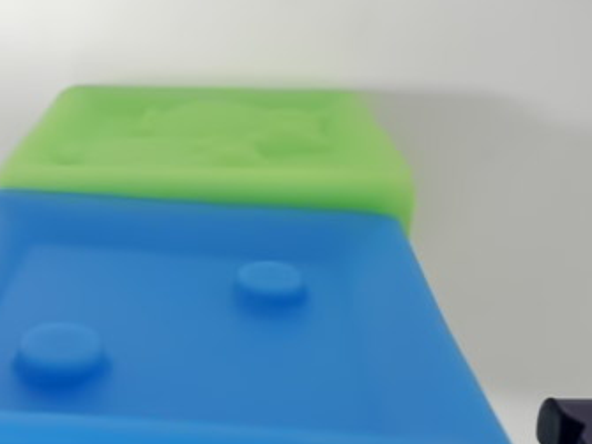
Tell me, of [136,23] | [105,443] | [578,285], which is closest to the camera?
[105,443]

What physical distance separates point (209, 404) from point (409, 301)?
0.029 meters

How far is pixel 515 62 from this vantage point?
16.8 cm

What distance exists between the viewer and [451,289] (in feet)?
0.598

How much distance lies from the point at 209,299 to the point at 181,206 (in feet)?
0.076

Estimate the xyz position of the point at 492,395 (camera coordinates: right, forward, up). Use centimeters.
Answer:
(4.0, 19.1, -3.5)

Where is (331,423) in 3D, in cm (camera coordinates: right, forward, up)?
(0.3, 7.2, -1.6)

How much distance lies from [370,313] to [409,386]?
0.012 m

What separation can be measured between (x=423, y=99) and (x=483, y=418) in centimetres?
10.2

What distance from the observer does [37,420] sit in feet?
0.218

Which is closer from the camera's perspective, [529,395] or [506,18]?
[506,18]

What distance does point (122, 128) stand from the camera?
136 millimetres

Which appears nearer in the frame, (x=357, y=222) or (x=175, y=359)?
(x=175, y=359)

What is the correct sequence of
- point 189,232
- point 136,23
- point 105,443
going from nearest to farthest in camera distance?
point 105,443, point 189,232, point 136,23

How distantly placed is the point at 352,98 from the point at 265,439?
0.105m

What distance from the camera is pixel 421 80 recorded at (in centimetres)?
16.8

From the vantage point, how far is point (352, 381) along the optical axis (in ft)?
0.256

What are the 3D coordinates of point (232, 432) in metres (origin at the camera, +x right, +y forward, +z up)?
(-0.005, 0.068, -0.016)

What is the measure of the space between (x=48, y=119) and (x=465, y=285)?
0.292ft

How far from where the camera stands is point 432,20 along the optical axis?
0.165 m

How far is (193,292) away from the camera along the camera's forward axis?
0.089 metres

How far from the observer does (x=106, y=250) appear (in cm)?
9.6

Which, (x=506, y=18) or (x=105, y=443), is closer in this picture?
(x=105, y=443)
